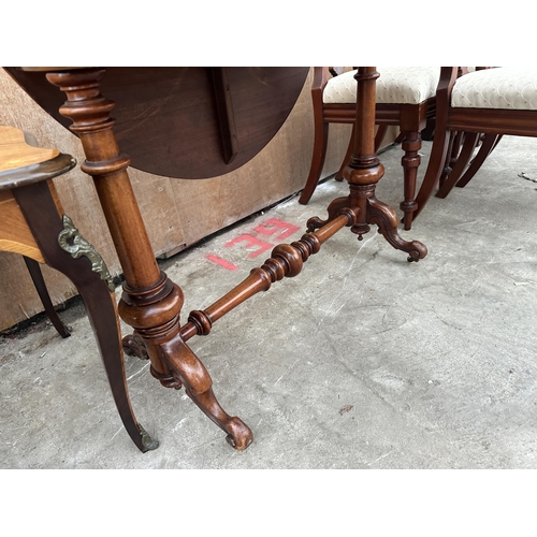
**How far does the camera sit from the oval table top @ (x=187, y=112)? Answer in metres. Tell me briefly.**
1.53 metres, roughly.

